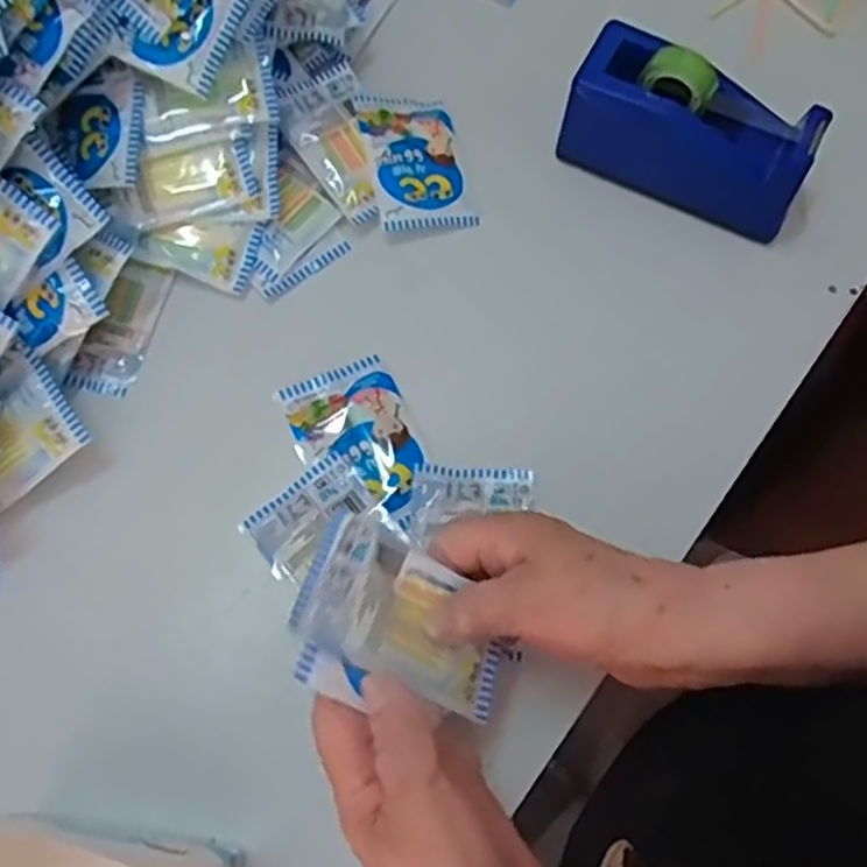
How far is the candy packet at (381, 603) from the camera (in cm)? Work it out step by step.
Edge pixels: (302, 584), (500, 660)
Real size ~ 9.5 cm
Apparent size = sqrt((500 - 302)**2 + (660 - 584)**2) = 212 px
Focal length ~ 790 px
Distance = focal length * real size / apparent size = 790 * 9.5 / 212 = 35.4 cm
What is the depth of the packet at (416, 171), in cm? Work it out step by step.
Edge pixels: (400, 99), (432, 229)
Real size ~ 8.6 cm
Apparent size = sqrt((432 - 400)**2 + (229 - 99)**2) = 134 px
Distance = focal length * real size / apparent size = 790 * 8.6 / 134 = 50.7 cm
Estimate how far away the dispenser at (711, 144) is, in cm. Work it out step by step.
Edge pixels: (572, 81), (804, 179)
Real size ~ 15.6 cm
Apparent size = sqrt((804 - 572)**2 + (179 - 81)**2) = 252 px
Distance = focal length * real size / apparent size = 790 * 15.6 / 252 = 48.9 cm
